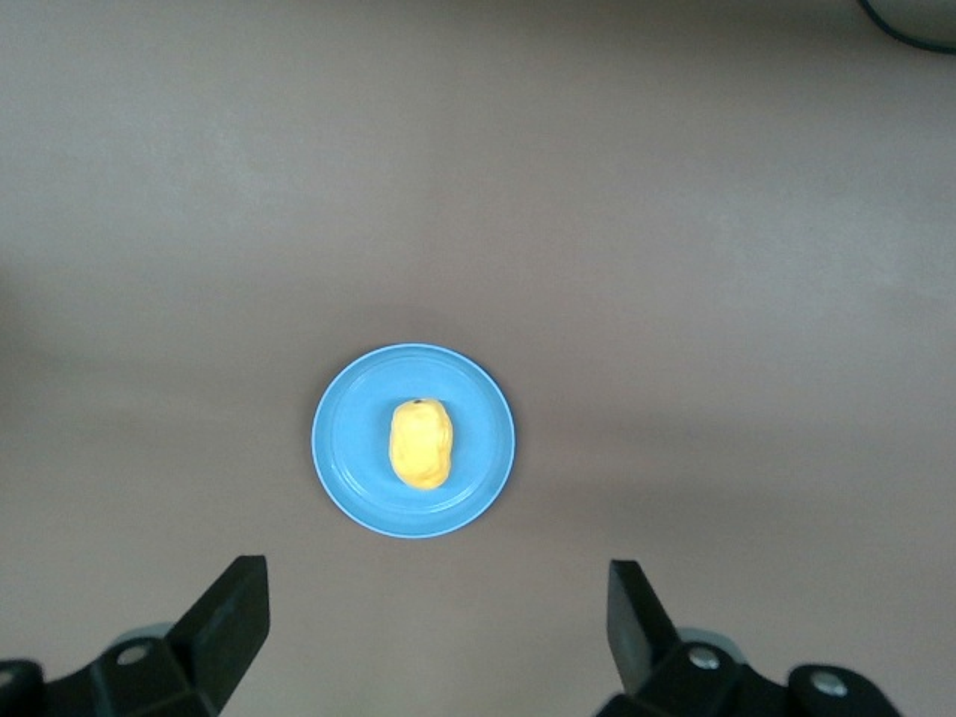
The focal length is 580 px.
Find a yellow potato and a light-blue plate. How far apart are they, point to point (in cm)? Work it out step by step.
Yellow potato: pixel (420, 444), depth ≈ 53.9 cm
Light-blue plate: pixel (396, 374), depth ≈ 57.5 cm
Offset across the image ≈ 7.0 cm
Depth offset = 57.5 - 53.9 = 3.6 cm
Distance = √(offset across the image² + depth offset²) = √(7.0² + 3.6²) = 7.9 cm
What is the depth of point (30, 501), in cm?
58.5
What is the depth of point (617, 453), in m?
0.60
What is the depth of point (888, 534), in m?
0.63
